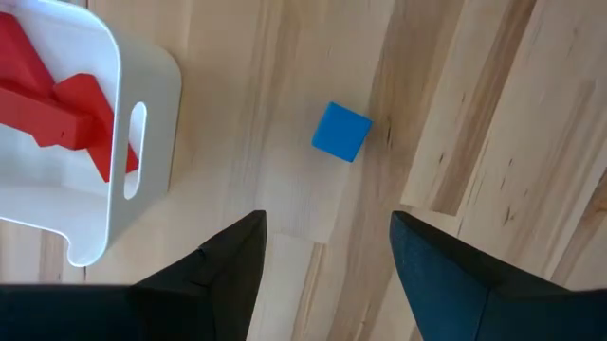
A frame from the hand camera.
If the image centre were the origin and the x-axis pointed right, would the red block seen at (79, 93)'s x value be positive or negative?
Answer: negative
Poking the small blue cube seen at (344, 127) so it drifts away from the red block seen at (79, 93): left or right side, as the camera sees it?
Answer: left
